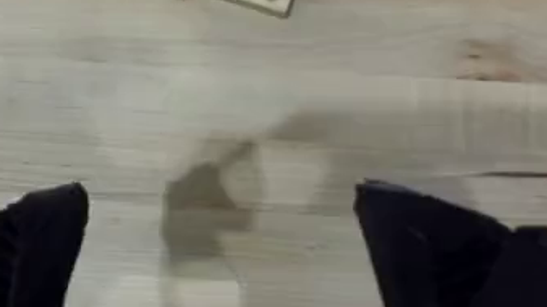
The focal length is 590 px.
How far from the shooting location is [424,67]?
0.386 m

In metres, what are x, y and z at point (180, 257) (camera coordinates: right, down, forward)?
(-0.060, 0.067, 0.378)

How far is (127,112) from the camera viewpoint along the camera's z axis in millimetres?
379

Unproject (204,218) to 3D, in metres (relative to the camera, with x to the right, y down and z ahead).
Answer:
(-0.045, 0.042, 0.379)

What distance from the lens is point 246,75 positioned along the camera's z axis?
0.382 meters

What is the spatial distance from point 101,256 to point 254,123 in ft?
0.433

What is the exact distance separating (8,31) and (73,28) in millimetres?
44

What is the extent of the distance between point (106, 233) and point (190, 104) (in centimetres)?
10.1

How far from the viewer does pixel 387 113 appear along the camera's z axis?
0.384m

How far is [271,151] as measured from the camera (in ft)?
1.251

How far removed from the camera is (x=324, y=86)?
0.383 meters

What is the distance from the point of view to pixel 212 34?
382 mm

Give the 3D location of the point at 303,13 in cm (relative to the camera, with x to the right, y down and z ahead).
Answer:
(1.9, -9.0, 38.4)

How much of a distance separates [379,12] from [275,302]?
19.7 centimetres

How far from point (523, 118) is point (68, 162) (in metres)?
0.291

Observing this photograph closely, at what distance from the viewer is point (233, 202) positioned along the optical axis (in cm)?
38.0

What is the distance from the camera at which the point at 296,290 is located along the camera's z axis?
1.246 feet

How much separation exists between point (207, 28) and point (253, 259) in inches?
6.00
